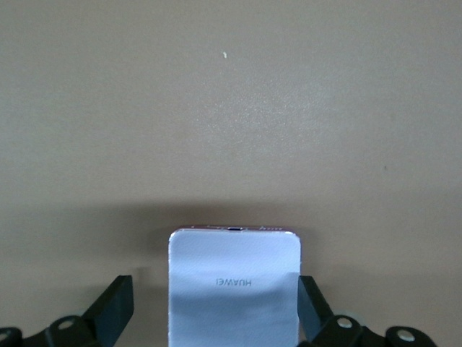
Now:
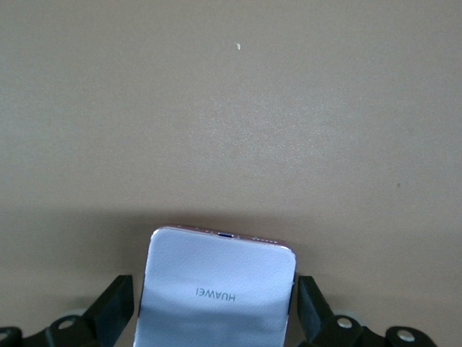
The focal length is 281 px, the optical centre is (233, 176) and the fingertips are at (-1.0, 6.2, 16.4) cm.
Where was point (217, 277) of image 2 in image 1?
[232, 267]
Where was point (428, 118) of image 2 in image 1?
[408, 102]
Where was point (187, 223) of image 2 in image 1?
[198, 221]
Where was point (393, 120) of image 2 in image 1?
[375, 108]
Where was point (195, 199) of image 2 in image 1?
[203, 200]
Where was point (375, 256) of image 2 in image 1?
[370, 234]
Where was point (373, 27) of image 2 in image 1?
[350, 21]
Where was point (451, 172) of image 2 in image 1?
[433, 150]
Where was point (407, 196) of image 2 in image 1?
[394, 177]
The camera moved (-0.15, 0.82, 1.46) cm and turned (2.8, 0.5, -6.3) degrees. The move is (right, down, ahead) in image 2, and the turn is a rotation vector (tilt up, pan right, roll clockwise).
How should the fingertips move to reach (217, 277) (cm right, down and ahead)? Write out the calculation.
Same point in image 1: (232, 267)
Lens distortion: small
Without the rotation = (232, 267) rotated by (-2.8, -0.5, 6.3) degrees = (219, 282)
Parallax in y = 282 - 277 = 5 px, too small to triangulate
Estimated depth ≈ 13.7 cm
Right of the camera = (x - centre x) * depth / focal length = (217 - 233) * 13.7 / 281 = -0.8 cm
Down from the camera = (y - centre y) * depth / focal length = (277 - 176) * 13.7 / 281 = 4.9 cm
Offset = (right, down, depth) - fingertips = (-0.8, 4.9, 13.7) - (-1.0, 6.2, 16.4) = (0.2, -1.3, -2.7) cm
Is that point where the fingertips would close? maybe
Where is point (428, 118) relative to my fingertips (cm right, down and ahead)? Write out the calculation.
Same point in image 1: (408, 102)
Lens distortion: small
Without the rotation = (408, 102) rotated by (-2.8, -0.5, 6.3) degrees = (409, 136)
Parallax in x = 409 - 428 = -19 px
Pixels from centre = 409 - 233 = 176 px
Depth = (focal length * move right - pixels from centre * move ahead) / parallax = (281 * (-0.15) - 176 * 1.46) / (-19) = (-42.15 - 256.96) / (-19) = -299.11 / (-19) = 15.7 cm
Right of the camera ≈ 11.1 cm
Down from the camera ≈ -3.3 cm
Offset = (right, down, depth) - fingertips = (11.1, -3.3, 15.7) - (-1.0, 6.2, 16.4) = (12.1, -9.5, -0.7) cm
Is that point where the fingertips would close? no
